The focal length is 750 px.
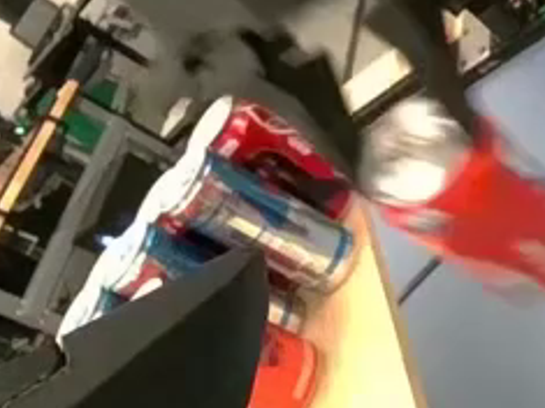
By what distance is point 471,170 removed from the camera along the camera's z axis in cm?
31.3

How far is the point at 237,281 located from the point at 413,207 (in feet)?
0.785

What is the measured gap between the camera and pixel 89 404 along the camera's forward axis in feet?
0.234

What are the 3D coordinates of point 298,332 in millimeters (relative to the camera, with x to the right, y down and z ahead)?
(23, 101, 609)

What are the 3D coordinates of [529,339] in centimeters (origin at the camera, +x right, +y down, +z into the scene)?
(21.2, 11.4, 60.1)

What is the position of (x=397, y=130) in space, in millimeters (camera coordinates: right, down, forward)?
(57, -33, 341)

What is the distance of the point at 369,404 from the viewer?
0.489 m

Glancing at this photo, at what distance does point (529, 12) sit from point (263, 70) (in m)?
0.592

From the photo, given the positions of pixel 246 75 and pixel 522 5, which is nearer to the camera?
pixel 246 75

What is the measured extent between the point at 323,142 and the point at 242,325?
24.6 centimetres

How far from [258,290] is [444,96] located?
0.710ft

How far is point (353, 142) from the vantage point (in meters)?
0.345

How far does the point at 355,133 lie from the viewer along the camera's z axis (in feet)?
1.139

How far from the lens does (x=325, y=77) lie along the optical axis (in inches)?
13.54

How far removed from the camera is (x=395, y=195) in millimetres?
335

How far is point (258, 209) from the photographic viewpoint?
1.895 feet

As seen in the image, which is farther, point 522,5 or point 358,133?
point 522,5

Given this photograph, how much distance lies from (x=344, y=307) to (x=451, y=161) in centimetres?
27.7

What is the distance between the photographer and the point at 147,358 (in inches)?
3.14

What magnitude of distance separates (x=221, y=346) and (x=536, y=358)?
547 millimetres
